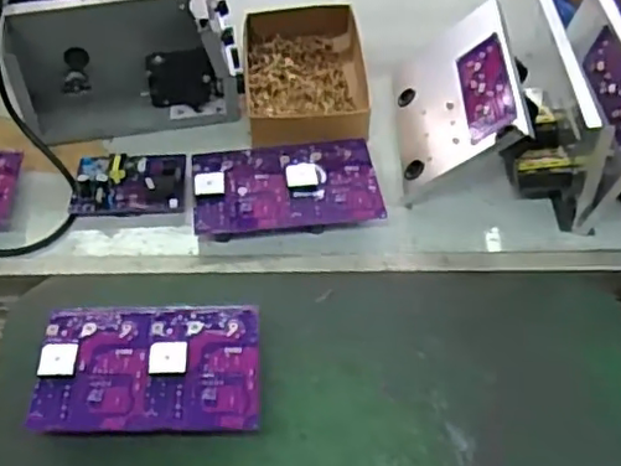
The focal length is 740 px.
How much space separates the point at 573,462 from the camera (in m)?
0.64

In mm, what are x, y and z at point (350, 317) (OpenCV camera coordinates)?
(36, 79, 702)

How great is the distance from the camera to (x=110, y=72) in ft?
2.88

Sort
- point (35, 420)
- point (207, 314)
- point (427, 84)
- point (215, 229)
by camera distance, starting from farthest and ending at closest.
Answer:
1. point (427, 84)
2. point (215, 229)
3. point (207, 314)
4. point (35, 420)

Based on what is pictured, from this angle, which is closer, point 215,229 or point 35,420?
point 35,420

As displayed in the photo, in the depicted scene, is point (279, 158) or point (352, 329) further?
point (279, 158)

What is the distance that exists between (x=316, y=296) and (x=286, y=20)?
0.43 m

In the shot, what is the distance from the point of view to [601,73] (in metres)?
0.79

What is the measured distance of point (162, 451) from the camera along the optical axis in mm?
633

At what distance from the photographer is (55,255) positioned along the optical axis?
0.76 metres

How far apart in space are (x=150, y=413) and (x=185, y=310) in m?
0.11

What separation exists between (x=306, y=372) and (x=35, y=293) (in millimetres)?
281

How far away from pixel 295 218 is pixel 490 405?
0.858 ft

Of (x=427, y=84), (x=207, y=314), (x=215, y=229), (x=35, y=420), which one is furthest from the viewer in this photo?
(x=427, y=84)

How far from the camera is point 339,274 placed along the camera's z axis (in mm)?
747

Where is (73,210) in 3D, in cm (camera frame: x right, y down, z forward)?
(-26.1, -2.5, 79.2)

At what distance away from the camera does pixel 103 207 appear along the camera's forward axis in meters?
0.79

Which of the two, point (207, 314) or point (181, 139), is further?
point (181, 139)

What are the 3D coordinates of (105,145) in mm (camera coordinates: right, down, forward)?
(-245, -105, 863)

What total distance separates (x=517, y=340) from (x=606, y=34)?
0.33m

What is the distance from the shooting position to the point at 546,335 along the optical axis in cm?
70.6

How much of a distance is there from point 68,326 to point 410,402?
318 mm

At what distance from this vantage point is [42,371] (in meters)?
0.63
